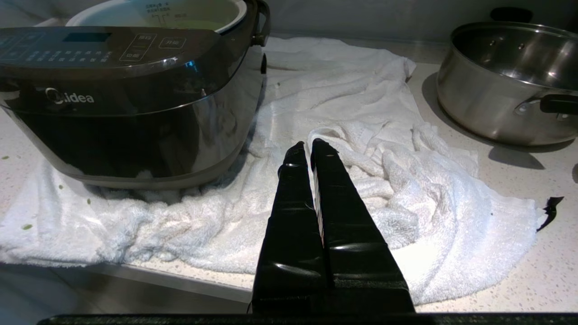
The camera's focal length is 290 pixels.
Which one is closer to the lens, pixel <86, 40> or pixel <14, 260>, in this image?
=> pixel <86, 40>
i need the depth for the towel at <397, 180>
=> 35.6cm
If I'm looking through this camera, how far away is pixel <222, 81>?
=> 28.2cm
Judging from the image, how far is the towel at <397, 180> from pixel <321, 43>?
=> 42.7cm
